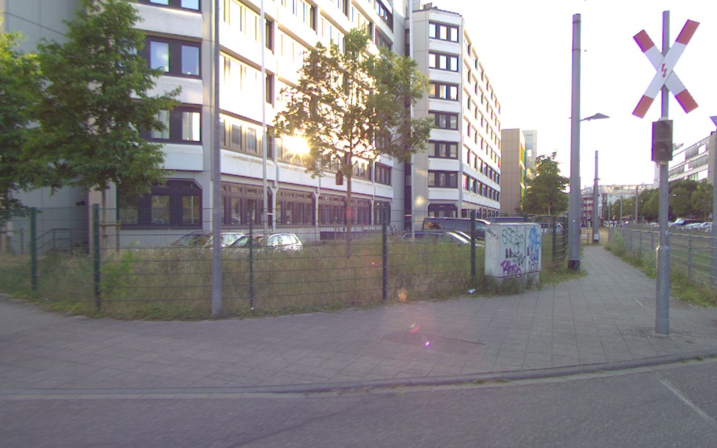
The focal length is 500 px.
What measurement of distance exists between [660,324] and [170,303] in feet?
24.4

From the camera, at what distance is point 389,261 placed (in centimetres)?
1072

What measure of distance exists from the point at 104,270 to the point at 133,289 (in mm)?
617

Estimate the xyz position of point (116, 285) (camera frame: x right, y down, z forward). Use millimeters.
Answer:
(-4610, 1123, 9485)

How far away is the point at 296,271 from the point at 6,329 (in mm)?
4425

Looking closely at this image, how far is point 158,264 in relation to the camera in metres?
9.49

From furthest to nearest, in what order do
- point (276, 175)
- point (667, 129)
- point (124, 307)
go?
point (276, 175), point (124, 307), point (667, 129)

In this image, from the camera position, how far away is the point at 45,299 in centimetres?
887

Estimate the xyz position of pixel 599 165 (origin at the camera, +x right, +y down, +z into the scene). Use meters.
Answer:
(17.33, -4.05, 36.32)

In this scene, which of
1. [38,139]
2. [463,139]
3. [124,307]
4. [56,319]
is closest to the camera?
[56,319]

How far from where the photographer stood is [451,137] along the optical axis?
5601cm

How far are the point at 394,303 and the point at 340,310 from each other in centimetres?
113

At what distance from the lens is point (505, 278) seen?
35.0 feet

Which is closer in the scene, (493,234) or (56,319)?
(56,319)

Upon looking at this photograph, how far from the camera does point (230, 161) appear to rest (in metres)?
26.4

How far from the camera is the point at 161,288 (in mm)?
8046

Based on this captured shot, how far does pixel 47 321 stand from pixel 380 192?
42550 millimetres

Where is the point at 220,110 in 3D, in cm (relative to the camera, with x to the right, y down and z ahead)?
(-214, -169, 781)

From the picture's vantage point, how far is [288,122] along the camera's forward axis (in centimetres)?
1053

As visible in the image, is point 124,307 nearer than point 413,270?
Yes

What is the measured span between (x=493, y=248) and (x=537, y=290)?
125 centimetres

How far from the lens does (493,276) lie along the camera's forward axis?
10604 millimetres

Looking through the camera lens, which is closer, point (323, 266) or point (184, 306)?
point (184, 306)
